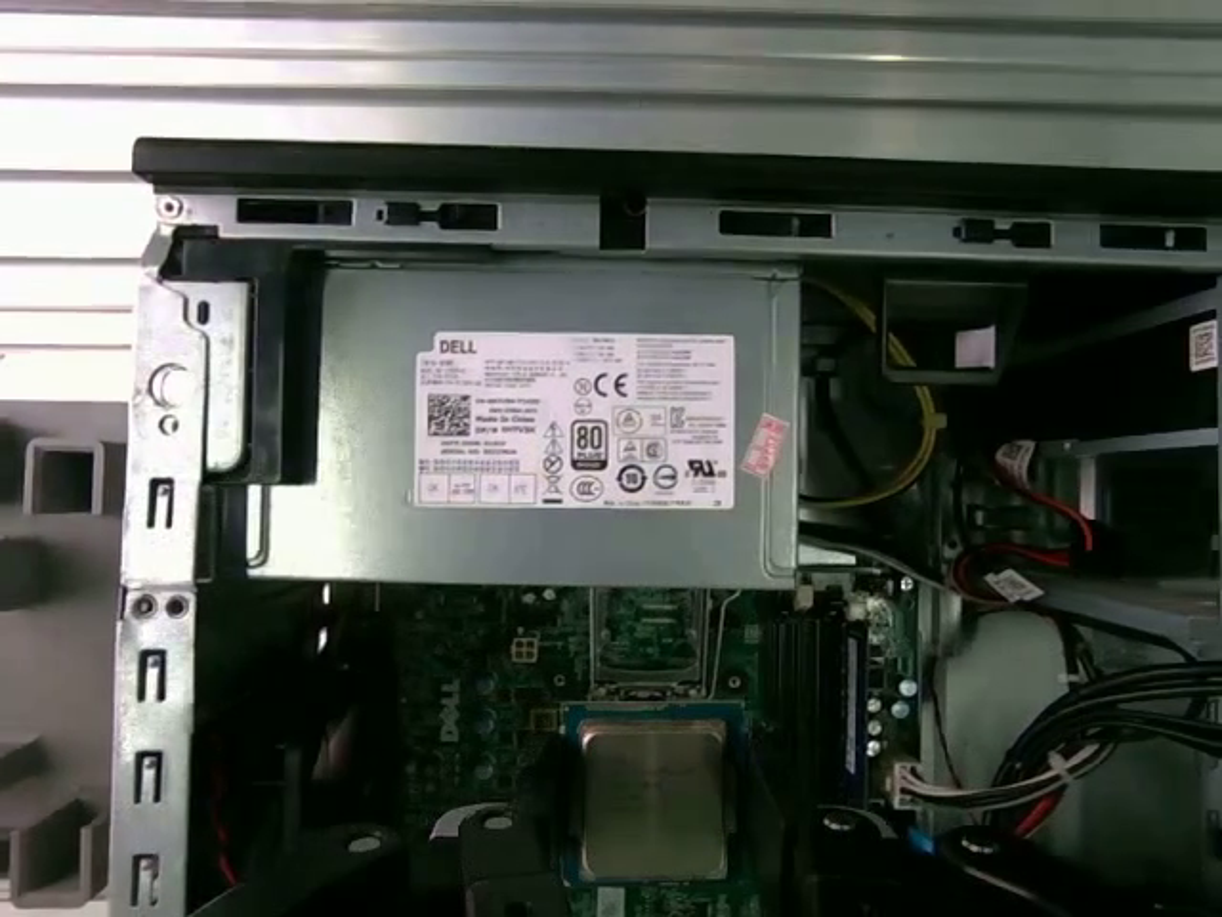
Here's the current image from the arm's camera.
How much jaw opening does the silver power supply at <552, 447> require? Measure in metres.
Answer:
0.08 metres
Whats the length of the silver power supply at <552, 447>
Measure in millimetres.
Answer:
113 millimetres
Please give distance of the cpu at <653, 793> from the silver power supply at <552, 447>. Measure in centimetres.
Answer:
8 centimetres
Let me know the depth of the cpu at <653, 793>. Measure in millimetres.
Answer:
150 millimetres
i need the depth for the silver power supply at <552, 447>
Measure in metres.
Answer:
0.18 metres
